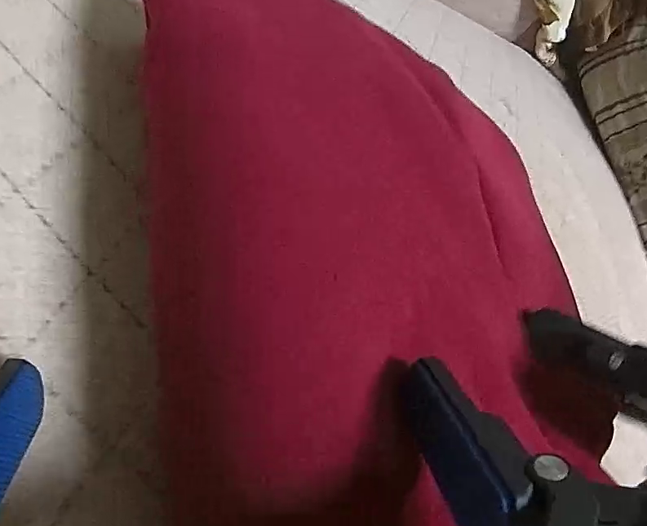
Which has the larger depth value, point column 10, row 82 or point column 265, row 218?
point column 10, row 82
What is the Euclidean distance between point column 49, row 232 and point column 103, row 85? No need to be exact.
7 centimetres
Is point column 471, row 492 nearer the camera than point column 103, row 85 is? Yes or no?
yes
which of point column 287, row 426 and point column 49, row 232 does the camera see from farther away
point column 49, row 232
